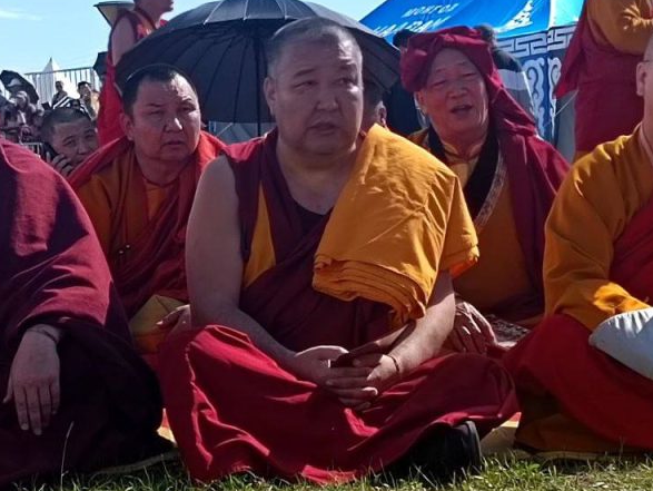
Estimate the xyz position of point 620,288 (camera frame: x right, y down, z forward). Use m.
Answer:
(0.91, 0.13, 4.06)

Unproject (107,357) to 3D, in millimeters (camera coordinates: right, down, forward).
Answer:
(-666, 341, 3969)

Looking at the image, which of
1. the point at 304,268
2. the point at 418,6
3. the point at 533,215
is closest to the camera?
the point at 304,268

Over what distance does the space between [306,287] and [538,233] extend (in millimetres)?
1316

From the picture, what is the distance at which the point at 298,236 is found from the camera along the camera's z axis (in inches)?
164

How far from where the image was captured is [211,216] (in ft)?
13.7

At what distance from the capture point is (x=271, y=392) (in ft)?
12.5

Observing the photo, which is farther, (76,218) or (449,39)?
(449,39)

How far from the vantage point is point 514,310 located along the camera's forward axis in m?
5.10

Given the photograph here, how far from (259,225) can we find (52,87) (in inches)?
694

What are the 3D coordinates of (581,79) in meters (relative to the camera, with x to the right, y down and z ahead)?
(1.63, -1.06, 8.31)

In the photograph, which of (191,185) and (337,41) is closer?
(337,41)

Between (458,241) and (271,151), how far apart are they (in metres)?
0.68

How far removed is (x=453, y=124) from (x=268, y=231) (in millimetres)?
1278

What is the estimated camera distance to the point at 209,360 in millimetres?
3811

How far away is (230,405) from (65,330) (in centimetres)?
56

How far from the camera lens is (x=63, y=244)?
4123mm

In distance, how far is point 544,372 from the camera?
13.3 feet

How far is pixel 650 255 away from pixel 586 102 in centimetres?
409

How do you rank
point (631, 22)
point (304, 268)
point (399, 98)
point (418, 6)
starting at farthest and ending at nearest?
point (418, 6), point (399, 98), point (631, 22), point (304, 268)

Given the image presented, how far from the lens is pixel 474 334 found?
451cm

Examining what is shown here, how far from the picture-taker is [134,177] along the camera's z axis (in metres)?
5.25
